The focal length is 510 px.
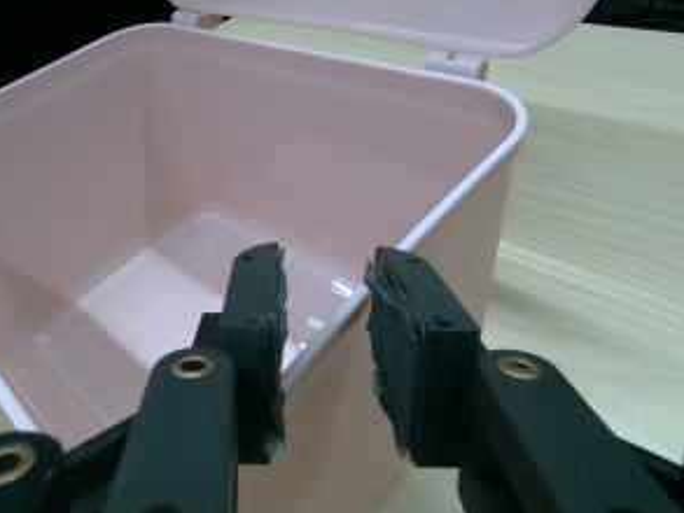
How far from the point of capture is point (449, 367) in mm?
75

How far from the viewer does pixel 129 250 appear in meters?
0.300

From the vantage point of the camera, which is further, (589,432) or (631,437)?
(631,437)

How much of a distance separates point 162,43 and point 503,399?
259 mm

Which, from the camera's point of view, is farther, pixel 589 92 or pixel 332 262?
pixel 589 92

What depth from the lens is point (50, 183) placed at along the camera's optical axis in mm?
248

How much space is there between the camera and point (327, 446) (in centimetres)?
11.3

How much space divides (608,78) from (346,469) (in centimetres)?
38.5

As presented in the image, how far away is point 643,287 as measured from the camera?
0.867ft

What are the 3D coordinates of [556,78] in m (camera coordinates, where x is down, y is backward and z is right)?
(-0.140, -0.417, 0.166)

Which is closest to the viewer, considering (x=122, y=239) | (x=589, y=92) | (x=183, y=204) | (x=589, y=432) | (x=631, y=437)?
(x=589, y=432)

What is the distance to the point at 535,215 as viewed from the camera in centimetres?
30.8

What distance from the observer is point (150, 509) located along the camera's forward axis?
0.046 metres

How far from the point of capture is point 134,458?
5.2cm

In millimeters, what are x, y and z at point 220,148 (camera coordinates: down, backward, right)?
(-62, -283, -69)

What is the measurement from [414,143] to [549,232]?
13.8 cm

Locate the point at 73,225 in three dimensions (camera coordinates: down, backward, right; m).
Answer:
(-0.018, -0.266, -0.149)

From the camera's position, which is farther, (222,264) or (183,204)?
(183,204)

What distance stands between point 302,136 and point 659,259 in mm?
192

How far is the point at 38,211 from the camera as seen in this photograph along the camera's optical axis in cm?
24.7

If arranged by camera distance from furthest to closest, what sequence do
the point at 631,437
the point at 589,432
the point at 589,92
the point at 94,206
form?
the point at 589,92
the point at 94,206
the point at 631,437
the point at 589,432
